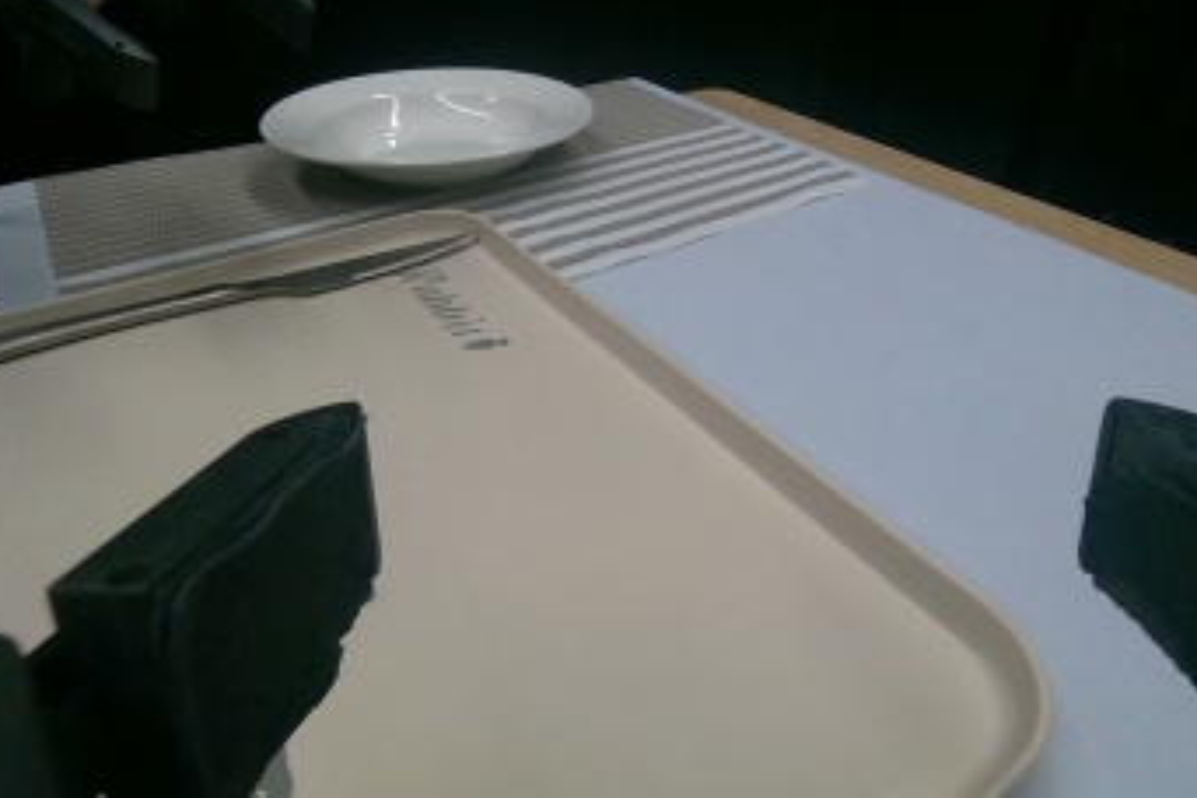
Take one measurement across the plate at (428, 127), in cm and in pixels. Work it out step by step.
True size ≈ 20.2 cm
Edge pixels: (260, 129), (582, 129)
Apparent size = 582 - 260 = 322 px
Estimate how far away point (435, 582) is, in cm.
23.0
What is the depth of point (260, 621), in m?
0.063
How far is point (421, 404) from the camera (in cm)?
30.1
